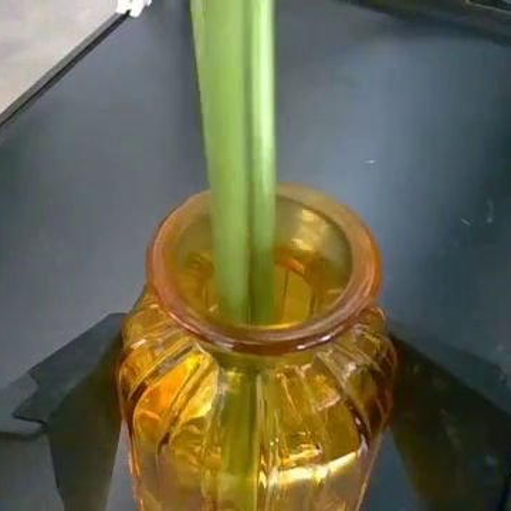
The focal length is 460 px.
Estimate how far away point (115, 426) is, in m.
0.09
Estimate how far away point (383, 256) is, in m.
0.23
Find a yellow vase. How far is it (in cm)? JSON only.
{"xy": [257, 402], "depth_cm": 7.5}
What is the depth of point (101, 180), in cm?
25.7
